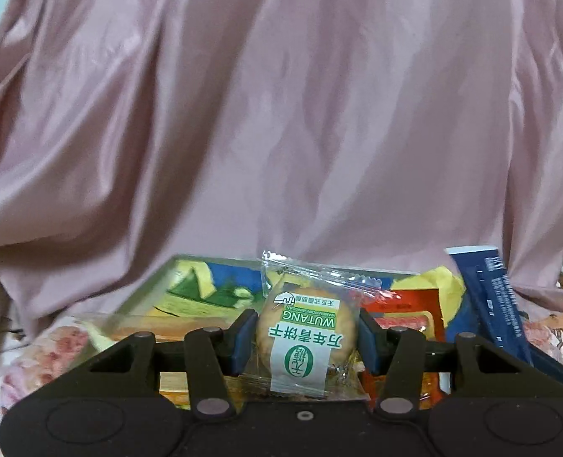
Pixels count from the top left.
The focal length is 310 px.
Compute the depth of the pink draped cloth near (x=302, y=119) in camera coordinates. No need to be exact. Answer in a sentence. Its depth is about 40cm.
what's the gap in depth from the surface at (x=49, y=229) to the surface at (x=237, y=128)
No need to be exact. Tell me briefly. Something like 15cm.
Depth of the surface at (x=543, y=151) from the viewer? No need to be exact. Tell me briefly. Somewhere near 37cm.
In terms of depth, which comes first from the camera: the surface at (x=529, y=107) or the surface at (x=152, y=147)? Tell me briefly. The surface at (x=152, y=147), it seems.
Camera distance of the surface at (x=134, y=230)? No need to be exact. Answer in a sentence. It's 37cm away.
In this picture, how far from the camera is the surface at (x=533, y=157)? No need to be exact. Answer in a sentence. The surface at (x=533, y=157) sits about 39cm away.
Please estimate how far the pink draped cloth near (x=302, y=119) lies from the surface at (x=529, y=107). No need to be exact. Tell me briefly. About 40cm, straight-line.
